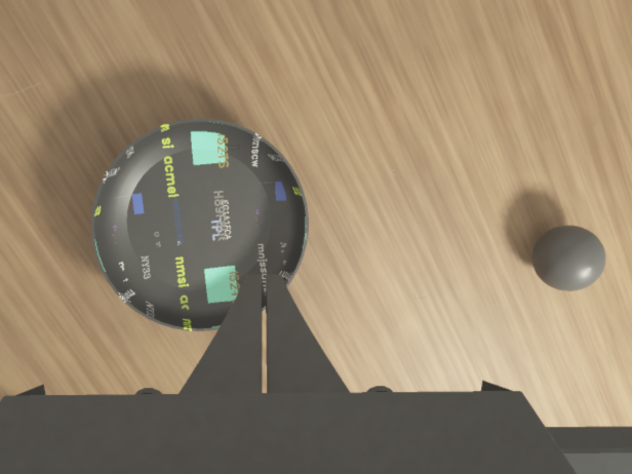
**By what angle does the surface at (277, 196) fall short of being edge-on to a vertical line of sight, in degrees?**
57

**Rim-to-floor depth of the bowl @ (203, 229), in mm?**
22

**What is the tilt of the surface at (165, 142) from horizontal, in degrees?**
39

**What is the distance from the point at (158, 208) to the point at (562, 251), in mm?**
247

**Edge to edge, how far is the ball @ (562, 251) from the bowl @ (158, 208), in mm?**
157

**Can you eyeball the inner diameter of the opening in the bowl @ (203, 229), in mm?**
115

